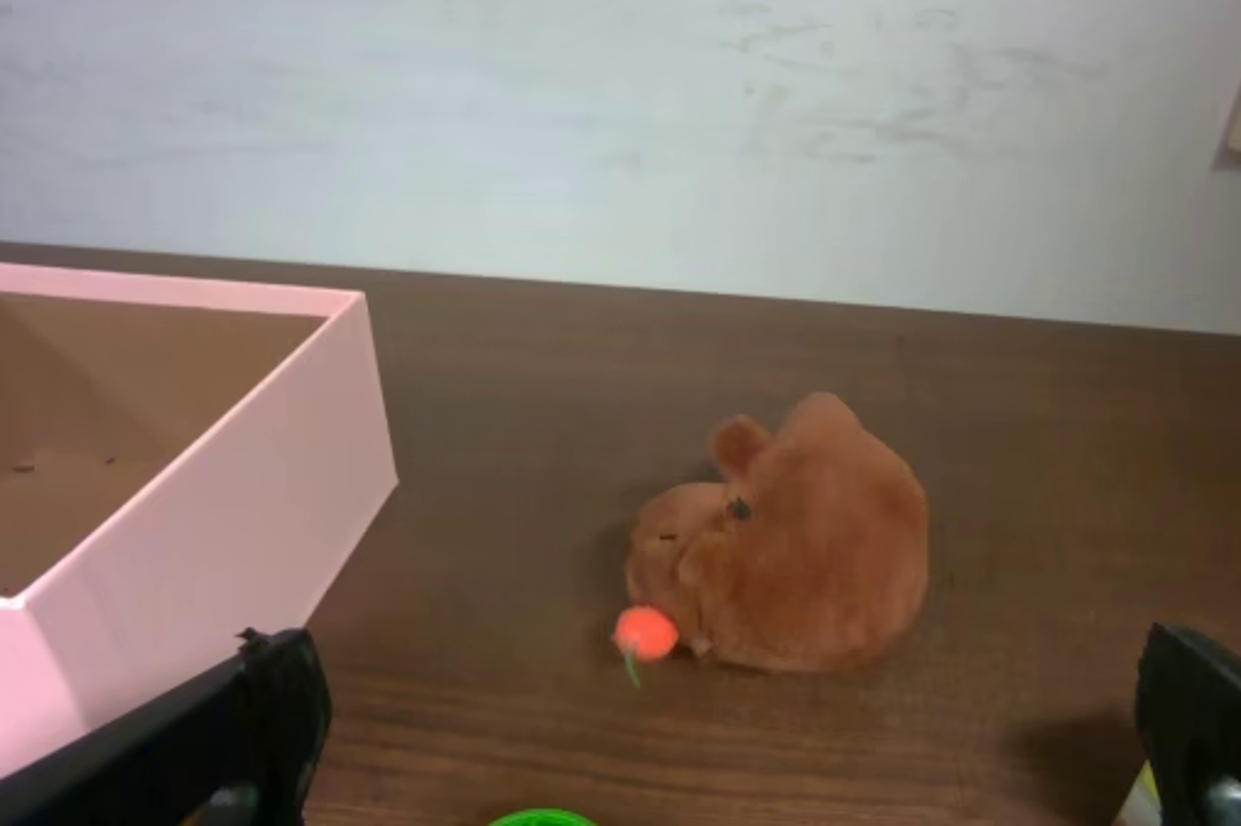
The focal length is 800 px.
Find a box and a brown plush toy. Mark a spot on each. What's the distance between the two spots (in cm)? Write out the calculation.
Box: pixel (89, 555), depth ~ 19.9 cm
Brown plush toy: pixel (776, 560), depth ~ 27.8 cm
Offset in the image plane ~ 18.1 cm
Depth offset = 27.8 - 19.9 = 7.9 cm
Total distance = sqrt(offset in the image plane**2 + depth offset**2) = sqrt(18.1**2 + 7.9**2) = 19.7 cm
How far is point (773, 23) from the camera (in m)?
0.538
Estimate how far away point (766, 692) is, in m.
0.299
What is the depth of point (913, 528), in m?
0.288
